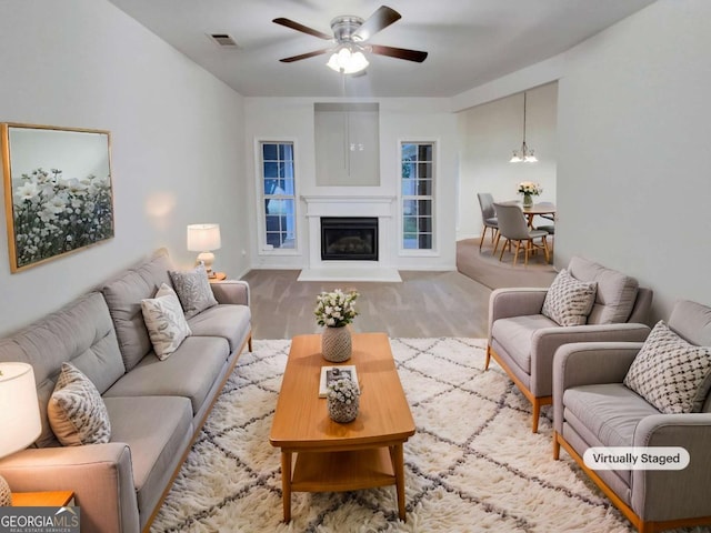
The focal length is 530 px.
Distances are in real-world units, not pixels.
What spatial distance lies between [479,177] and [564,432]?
8.78 meters

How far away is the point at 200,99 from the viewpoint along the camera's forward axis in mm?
5598

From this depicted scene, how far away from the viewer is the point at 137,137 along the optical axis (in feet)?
13.1

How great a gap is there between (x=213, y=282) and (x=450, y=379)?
209cm

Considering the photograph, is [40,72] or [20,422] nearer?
[20,422]

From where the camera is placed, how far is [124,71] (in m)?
3.76

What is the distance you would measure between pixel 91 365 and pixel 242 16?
8.47ft

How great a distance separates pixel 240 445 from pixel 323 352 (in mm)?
713

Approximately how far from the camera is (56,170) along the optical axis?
2900 millimetres

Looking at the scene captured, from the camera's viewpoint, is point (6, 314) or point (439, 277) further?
point (439, 277)

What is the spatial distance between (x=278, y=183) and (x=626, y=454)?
22.1 ft

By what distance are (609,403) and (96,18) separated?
3.67 meters

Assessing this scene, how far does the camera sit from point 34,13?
8.82 feet

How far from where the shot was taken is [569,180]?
499 centimetres

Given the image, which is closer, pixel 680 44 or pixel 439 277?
pixel 680 44

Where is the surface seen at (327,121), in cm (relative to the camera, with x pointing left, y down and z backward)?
(43, -219, -805)

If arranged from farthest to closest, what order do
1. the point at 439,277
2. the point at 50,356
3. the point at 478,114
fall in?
the point at 478,114 → the point at 439,277 → the point at 50,356

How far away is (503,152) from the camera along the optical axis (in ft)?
35.5

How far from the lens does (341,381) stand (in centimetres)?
246

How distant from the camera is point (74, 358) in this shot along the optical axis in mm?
2557

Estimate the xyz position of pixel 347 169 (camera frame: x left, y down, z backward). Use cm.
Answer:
(13, -149, -815)

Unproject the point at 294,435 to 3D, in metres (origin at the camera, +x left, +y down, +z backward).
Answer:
(0.27, 0.75, -2.36)

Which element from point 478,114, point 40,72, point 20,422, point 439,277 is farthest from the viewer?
point 478,114
